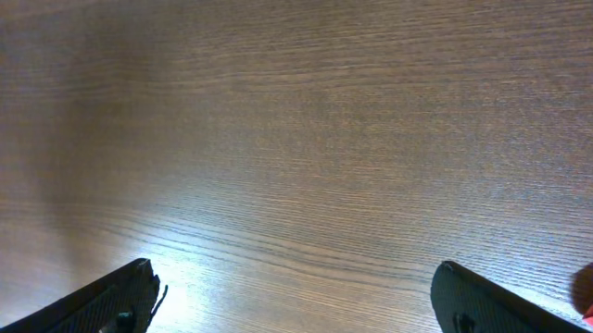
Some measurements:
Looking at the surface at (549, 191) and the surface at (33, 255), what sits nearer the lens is the surface at (549, 191).
